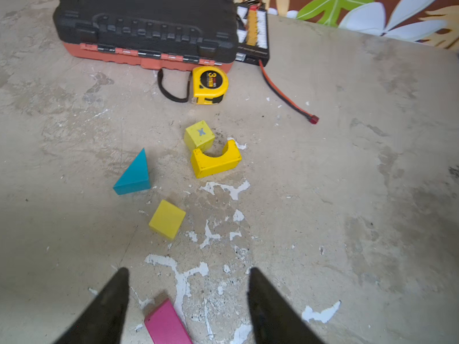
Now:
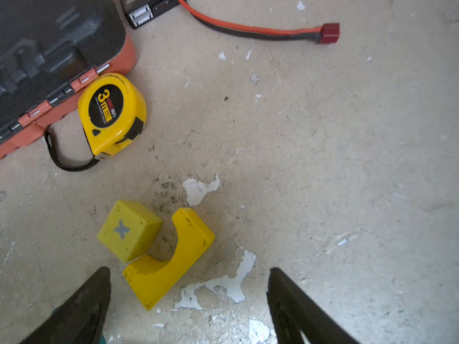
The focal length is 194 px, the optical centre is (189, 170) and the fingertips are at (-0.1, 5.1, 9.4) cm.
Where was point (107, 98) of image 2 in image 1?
[213, 77]
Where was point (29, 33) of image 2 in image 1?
[200, 26]
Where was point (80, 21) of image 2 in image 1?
[227, 40]
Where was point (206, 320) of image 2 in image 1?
[214, 200]
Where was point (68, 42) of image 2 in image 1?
[217, 43]
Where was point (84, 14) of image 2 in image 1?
[229, 39]
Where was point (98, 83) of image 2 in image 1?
[211, 68]
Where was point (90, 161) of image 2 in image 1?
[182, 98]
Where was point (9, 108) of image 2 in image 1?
[164, 46]
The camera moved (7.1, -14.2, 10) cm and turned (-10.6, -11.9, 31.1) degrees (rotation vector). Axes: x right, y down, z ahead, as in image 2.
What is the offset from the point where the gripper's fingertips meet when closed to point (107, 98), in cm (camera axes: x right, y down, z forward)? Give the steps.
Same point in image 1: (213, 77)
Lens distortion: small, but non-square pixels can throw off triangulation
Depth by eye ~ 15.8 cm
Right of the camera ~ -6.6 cm
Down from the camera ~ -5.5 cm
From the fingertips = (right, down, depth) - fingertips = (-6.6, -5.5, 15.8) - (-0.1, 5.1, 9.4) = (-6.5, -10.6, 6.4) cm
Between the fingers? no
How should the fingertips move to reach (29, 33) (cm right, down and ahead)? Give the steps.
Same point in image 1: (200, 26)
Lens distortion: small, but non-square pixels can throw off triangulation
Depth by eye ~ 14.6 cm
Right of the camera ~ -12.0 cm
Down from the camera ~ -9.6 cm
From the fingertips = (right, down, depth) - fingertips = (-12.0, -9.6, 14.6) - (-0.1, 5.1, 9.4) = (-11.9, -14.7, 5.2) cm
Between the fingers? no
